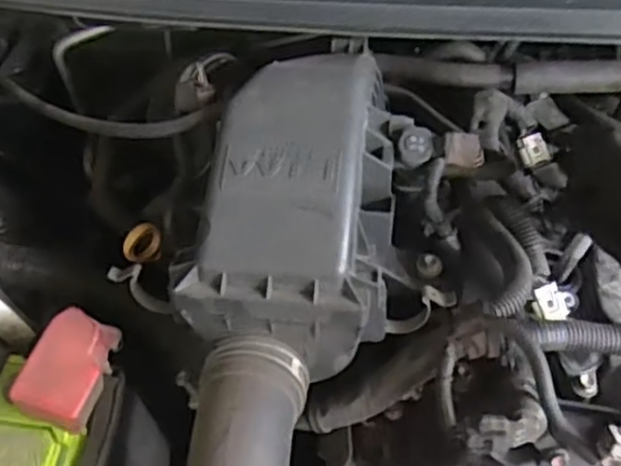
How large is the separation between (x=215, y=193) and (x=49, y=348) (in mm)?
151

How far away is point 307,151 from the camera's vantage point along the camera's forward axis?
494mm

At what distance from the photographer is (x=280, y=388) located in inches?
19.06

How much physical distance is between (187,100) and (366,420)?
26.9 centimetres

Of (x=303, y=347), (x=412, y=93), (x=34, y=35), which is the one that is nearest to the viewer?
(x=303, y=347)

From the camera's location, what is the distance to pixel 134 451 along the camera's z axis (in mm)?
564

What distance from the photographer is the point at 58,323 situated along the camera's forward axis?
503 millimetres

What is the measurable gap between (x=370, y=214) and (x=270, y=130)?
9.0cm

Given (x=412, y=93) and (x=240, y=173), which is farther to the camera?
(x=412, y=93)

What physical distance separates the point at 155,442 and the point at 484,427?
0.922ft

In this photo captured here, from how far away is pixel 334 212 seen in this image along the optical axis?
1.566 ft

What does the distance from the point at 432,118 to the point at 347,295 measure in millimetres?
236

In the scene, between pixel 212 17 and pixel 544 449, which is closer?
pixel 544 449

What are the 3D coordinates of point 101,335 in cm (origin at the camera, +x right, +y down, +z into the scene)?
(-14.5, 7.1, 51.5)

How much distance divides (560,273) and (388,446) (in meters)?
0.191

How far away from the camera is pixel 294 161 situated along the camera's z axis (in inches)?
19.37

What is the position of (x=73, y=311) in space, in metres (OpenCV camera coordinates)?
(-0.162, 0.054, 0.507)

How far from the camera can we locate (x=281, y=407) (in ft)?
1.581

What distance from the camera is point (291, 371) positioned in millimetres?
493

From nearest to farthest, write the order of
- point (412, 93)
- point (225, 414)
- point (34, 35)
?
point (225, 414), point (412, 93), point (34, 35)

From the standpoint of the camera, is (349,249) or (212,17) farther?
(212,17)

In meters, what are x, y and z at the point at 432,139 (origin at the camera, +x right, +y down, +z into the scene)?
(0.084, -0.064, 0.510)

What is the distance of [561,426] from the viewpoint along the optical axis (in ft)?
1.561
